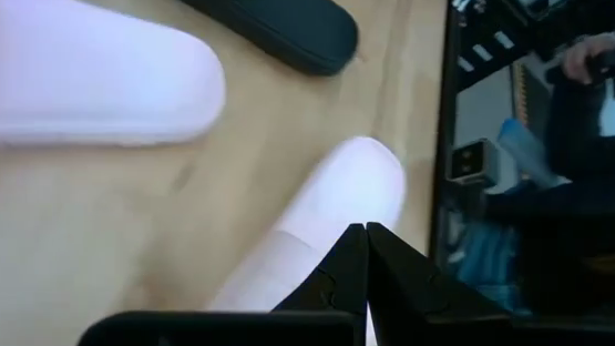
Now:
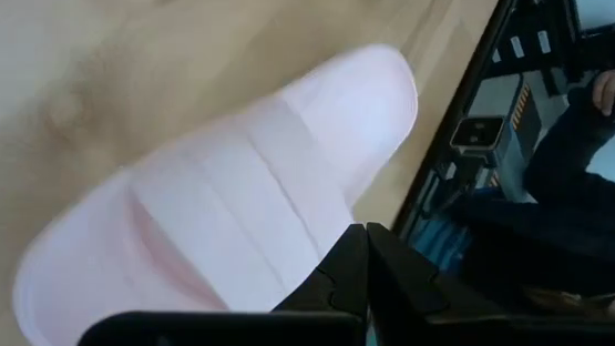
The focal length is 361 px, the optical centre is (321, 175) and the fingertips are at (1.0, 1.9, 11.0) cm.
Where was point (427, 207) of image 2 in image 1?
[453, 236]
